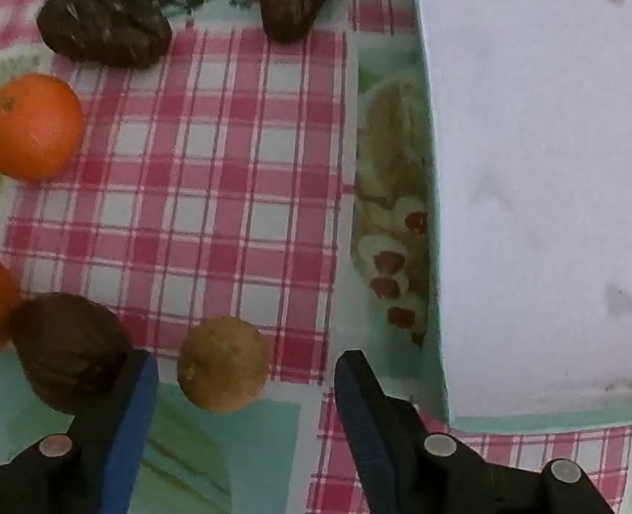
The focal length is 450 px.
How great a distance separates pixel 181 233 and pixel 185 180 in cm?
1.8

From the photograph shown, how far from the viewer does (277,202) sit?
0.462ft

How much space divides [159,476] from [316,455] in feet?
0.17

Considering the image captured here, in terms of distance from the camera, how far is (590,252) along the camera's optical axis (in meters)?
0.14

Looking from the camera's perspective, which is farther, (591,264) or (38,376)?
(591,264)

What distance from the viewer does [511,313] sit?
13.4 cm

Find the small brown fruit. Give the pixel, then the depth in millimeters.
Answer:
[223,364], 111 millimeters

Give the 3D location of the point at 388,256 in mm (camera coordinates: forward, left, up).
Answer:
(139, -23, 0)

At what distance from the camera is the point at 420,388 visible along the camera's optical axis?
0.13 m

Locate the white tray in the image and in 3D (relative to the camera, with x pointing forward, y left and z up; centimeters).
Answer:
[607, 127], at (14.3, -11.8, 4.9)

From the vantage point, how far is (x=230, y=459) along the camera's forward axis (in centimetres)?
12.6

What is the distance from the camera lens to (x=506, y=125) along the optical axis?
0.14 meters

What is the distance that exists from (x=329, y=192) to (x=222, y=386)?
6.9 cm

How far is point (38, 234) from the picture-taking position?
0.14 metres

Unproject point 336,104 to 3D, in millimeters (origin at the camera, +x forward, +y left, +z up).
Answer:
(147, -8, 52)

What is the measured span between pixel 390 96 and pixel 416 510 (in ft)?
0.42

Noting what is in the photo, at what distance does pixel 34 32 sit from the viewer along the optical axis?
0.15 m

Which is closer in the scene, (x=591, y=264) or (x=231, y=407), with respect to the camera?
(x=231, y=407)

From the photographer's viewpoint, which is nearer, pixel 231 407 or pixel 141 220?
pixel 231 407
